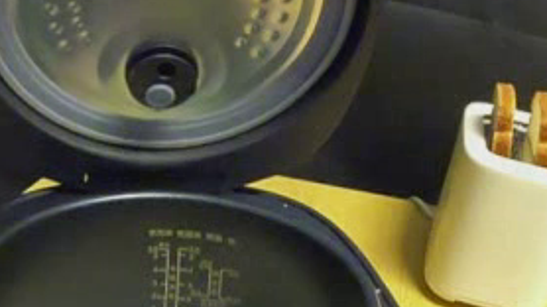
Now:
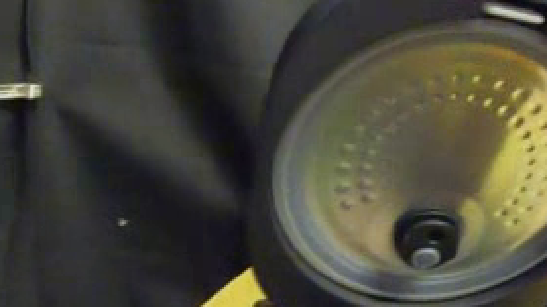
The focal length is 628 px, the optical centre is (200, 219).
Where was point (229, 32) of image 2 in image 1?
out of view
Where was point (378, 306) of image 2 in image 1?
[125, 155]
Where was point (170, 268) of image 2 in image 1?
[3, 172]
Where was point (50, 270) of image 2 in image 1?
out of view
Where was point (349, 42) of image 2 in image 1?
out of view
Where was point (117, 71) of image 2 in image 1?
out of view
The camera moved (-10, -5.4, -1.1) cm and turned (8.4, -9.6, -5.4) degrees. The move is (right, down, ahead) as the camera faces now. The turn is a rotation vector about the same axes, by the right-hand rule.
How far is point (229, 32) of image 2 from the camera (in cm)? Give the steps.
Match in image 1: out of view, so can't triangulate
Depth by eye ≈ 88.5 cm
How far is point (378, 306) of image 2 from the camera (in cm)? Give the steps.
Match in image 1: (125, 155)
Lens distortion: too large to triangulate
Depth by eye ≈ 41.0 cm
